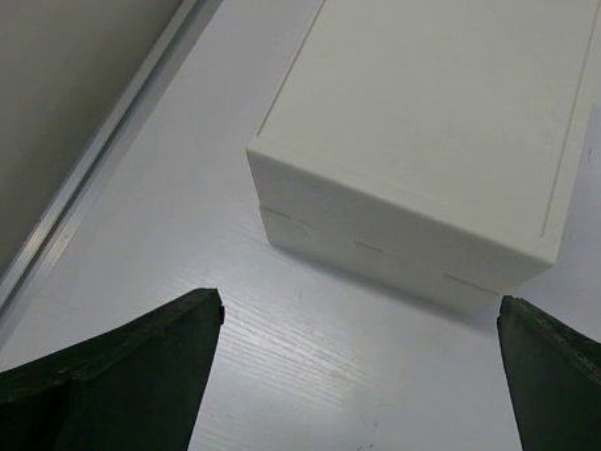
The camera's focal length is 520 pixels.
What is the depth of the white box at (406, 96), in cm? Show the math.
Physical size ~ 16.4 cm
Opposite edges: (290, 69), (581, 137)
Size in the image = sqrt((581 - 290)**2 + (137 - 69)**2) = 299 px
Depth = focal length * physical size / size in the image = 520 * 16.4 / 299 = 28.5 cm
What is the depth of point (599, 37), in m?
0.309
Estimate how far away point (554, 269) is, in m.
0.436
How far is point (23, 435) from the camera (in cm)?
6.8
